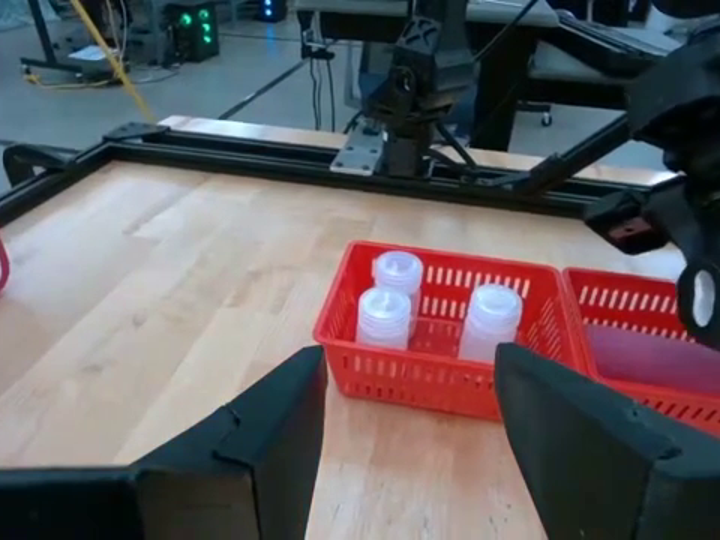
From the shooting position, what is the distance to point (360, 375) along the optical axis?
292mm

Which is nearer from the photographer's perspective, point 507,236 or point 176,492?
point 176,492

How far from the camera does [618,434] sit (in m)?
0.063

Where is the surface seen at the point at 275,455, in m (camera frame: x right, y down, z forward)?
(-0.012, 0.026, 0.067)

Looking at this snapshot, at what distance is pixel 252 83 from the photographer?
3.879m

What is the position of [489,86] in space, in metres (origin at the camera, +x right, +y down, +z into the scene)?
(0.227, -0.321, 0.847)

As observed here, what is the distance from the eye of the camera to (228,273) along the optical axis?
0.418 meters

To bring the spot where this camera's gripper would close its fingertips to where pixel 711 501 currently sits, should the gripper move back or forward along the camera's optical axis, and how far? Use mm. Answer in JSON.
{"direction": "back", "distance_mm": 62}

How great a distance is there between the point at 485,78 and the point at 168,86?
3.516 metres

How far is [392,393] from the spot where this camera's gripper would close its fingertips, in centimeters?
19.8

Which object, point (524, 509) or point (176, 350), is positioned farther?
point (176, 350)

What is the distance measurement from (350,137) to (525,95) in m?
0.414

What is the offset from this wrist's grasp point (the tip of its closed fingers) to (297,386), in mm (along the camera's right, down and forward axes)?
(-22, -1, -27)

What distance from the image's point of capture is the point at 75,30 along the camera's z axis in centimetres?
410.4

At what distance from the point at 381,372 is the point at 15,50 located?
5.516 meters

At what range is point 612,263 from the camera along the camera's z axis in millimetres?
454

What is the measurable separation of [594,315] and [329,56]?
78.3 centimetres

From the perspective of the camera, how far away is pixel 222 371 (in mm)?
328

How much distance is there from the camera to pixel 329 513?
25.0 cm

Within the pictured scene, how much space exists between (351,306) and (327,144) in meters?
0.352

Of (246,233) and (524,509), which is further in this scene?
(246,233)

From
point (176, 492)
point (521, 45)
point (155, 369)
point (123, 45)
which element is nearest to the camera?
point (176, 492)

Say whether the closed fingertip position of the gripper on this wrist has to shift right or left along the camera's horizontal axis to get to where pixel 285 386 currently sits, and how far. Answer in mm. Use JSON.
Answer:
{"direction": "left", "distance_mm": 24}

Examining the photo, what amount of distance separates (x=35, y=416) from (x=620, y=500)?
331 mm

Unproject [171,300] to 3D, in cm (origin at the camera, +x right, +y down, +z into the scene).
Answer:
(-14.9, 2.5, 38.7)

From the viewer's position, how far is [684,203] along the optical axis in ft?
0.900

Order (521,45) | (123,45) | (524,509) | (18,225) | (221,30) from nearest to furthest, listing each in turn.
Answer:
(524,509) → (18,225) → (521,45) → (123,45) → (221,30)
